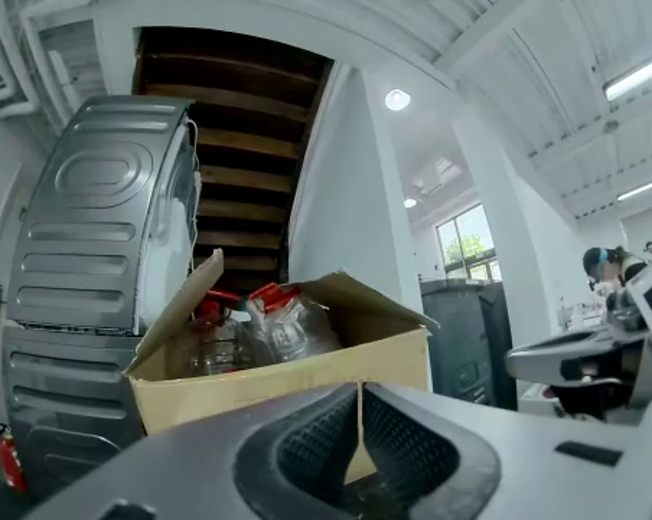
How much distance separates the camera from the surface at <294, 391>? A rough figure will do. Approx. 0.29 m
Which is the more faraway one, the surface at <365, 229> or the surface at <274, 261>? The surface at <274, 261>
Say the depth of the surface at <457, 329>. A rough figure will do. Approx. 0.90 m
